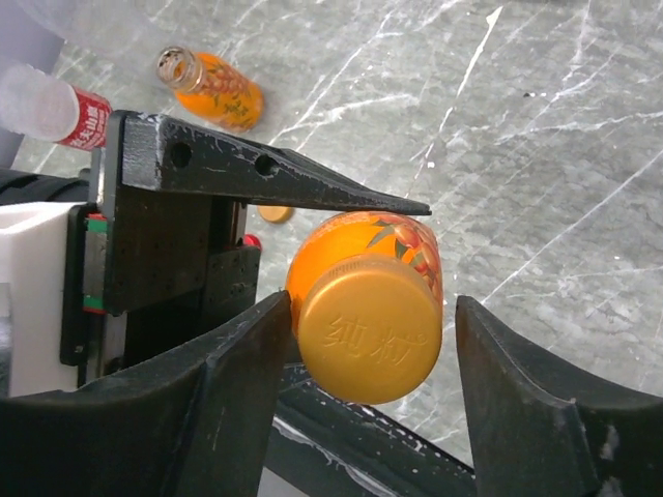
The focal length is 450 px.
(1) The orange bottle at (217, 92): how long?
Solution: 113mm.
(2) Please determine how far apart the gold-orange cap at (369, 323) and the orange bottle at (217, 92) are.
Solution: 399mm.
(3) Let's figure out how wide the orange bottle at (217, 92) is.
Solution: 60mm.
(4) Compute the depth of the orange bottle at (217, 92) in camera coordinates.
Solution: 440mm.
